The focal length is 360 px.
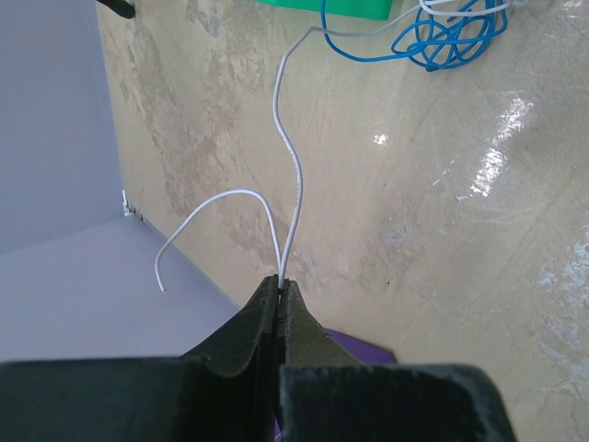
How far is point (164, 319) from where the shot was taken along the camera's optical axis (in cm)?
55.2

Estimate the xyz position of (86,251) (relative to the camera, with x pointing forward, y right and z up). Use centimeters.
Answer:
(64.7, -38.8, -5.1)

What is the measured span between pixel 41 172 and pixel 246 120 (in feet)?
1.46

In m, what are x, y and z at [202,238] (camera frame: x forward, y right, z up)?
(0.508, -0.138, -0.021)

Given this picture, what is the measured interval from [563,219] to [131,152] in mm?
585

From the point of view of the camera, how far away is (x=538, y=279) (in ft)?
0.71

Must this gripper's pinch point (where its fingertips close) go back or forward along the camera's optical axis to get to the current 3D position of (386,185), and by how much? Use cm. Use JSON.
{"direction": "forward", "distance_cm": 12.3}

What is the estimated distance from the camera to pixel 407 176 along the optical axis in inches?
10.10

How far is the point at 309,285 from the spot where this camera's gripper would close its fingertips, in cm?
23.2

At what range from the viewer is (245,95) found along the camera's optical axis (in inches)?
13.61

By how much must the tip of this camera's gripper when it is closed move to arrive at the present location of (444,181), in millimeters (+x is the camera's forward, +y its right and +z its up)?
(91, 104, 53)

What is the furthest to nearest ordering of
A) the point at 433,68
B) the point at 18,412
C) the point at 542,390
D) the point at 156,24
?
the point at 156,24 → the point at 542,390 → the point at 433,68 → the point at 18,412

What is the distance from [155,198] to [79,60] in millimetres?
241

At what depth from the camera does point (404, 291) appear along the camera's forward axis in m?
0.29

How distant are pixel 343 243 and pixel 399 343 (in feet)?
0.33

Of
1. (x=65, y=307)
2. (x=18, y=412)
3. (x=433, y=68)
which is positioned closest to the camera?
(x=18, y=412)

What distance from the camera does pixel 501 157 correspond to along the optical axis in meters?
0.21

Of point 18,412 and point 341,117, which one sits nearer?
point 18,412

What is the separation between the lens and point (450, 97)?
21.8 centimetres

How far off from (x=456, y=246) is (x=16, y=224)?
69.2 cm

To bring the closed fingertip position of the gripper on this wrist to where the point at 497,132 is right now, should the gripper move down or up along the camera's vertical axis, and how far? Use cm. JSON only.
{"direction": "up", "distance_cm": 7.8}

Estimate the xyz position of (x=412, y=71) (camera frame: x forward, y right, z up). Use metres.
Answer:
(0.228, 0.072, 0.098)

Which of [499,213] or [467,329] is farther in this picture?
[467,329]

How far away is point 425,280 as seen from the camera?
275 mm

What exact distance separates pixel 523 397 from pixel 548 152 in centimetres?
17.3

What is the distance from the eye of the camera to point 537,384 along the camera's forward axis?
0.789 feet

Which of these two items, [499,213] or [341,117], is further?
[341,117]
